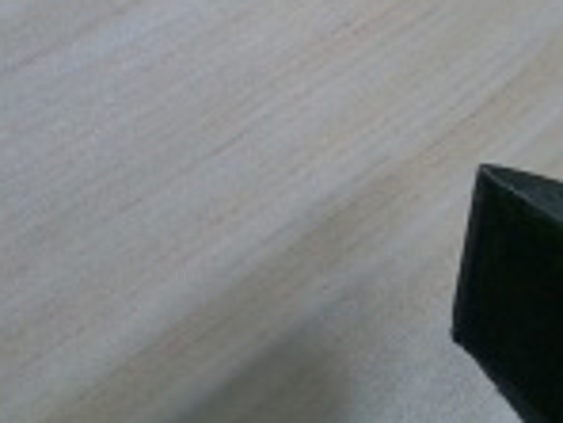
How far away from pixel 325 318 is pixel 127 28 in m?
0.055

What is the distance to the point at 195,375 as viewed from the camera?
0.381ft

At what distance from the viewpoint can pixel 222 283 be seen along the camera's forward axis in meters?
0.123

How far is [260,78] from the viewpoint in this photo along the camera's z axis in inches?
5.48

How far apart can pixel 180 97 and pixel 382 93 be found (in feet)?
0.119

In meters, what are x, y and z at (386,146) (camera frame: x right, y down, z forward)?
(0.017, -0.011, 0.144)

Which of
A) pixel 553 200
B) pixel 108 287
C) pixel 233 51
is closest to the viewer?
pixel 553 200

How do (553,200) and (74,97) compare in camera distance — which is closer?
(553,200)

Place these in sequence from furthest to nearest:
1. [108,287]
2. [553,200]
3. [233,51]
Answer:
1. [233,51]
2. [108,287]
3. [553,200]

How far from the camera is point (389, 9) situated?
0.512ft

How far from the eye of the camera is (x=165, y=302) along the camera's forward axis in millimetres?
118

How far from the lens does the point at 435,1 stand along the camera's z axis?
0.161 metres

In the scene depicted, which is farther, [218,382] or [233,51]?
[233,51]

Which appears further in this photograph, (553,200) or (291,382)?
(291,382)

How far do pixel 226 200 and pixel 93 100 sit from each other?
0.026m

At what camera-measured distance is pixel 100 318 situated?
114 mm

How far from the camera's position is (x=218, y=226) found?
4.96 inches

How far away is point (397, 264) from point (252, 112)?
0.033 m

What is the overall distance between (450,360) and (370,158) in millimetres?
34

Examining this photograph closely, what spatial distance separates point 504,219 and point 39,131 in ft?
0.214

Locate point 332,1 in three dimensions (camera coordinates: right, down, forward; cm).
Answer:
(0.9, -3.8, 15.2)

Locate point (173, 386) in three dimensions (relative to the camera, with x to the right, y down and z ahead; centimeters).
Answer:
(-1.5, 2.4, 11.4)

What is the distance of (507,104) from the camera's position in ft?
0.516
